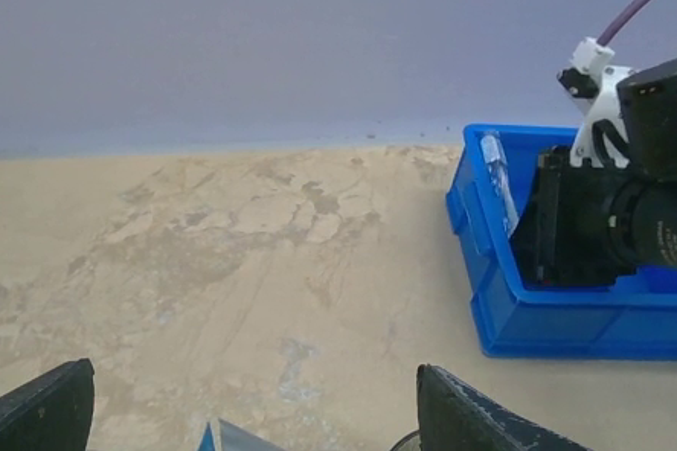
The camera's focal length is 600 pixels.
### How far should the hand move laterally to line up with the blue bin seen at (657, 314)?
It's 11.2 inches to the right.

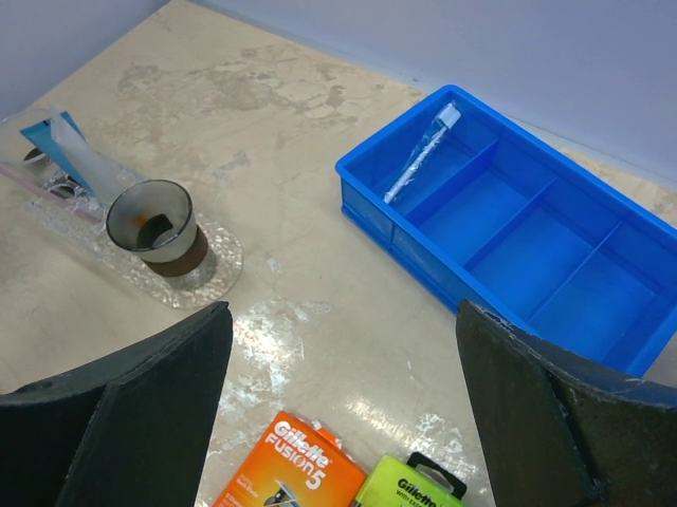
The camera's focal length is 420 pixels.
### How far should the hand move laterally to line up with the toothbrush seen at (447, 116)?
It's 4.9 inches to the right.

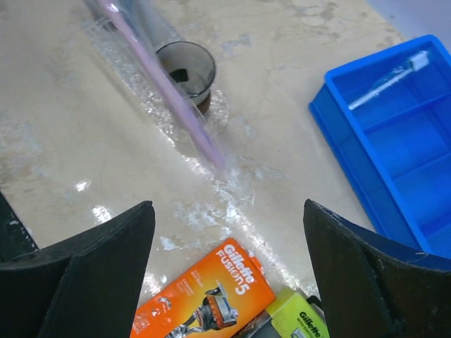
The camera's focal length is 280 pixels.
### How far should the hand move laterally to line up with the solid blue plastic bin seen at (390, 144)?
It's 10.3 inches to the right.

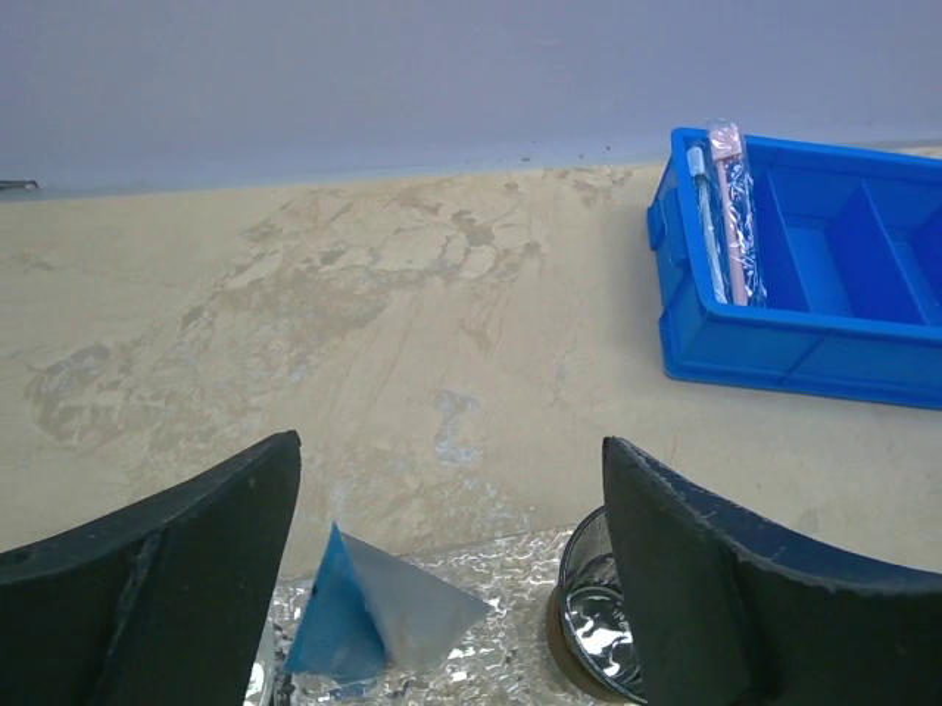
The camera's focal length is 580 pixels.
### How far should the hand move laterally to line up with the toothbrush seen at (695, 155)?
It's 7.2 inches to the right.

